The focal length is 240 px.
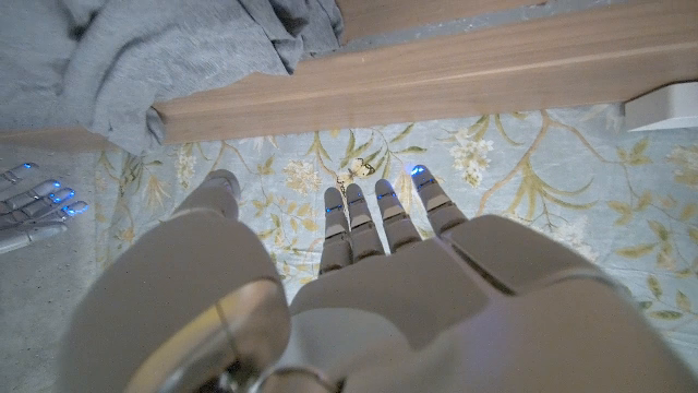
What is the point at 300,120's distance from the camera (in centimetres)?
46.0

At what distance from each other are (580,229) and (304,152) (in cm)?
52.6

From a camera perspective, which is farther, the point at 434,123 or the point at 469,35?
the point at 434,123

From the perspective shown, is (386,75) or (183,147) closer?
(386,75)

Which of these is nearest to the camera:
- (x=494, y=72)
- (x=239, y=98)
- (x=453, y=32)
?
(x=453, y=32)

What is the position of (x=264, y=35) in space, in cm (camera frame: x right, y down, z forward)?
(-6.9, -13.5, 21.3)

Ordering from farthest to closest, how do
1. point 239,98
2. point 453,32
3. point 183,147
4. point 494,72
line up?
point 183,147
point 239,98
point 494,72
point 453,32

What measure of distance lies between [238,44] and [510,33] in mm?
254

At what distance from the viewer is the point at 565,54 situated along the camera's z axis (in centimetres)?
26.1

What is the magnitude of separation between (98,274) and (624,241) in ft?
4.102

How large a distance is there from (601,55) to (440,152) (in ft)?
0.765

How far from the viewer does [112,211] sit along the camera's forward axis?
0.711 metres

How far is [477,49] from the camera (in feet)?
0.823

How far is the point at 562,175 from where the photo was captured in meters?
0.418

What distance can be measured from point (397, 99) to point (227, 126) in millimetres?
335

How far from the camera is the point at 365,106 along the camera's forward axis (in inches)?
15.67

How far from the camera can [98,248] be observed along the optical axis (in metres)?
0.730

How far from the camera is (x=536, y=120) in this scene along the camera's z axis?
16.90 inches

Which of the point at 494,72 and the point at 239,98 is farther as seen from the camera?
the point at 239,98

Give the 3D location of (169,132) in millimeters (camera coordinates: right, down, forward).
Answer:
(-376, -139, 524)

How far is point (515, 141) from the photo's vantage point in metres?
0.437

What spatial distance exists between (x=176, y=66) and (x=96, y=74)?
3.03 inches

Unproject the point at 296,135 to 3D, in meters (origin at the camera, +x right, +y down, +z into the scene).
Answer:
(-0.108, -0.139, 0.550)
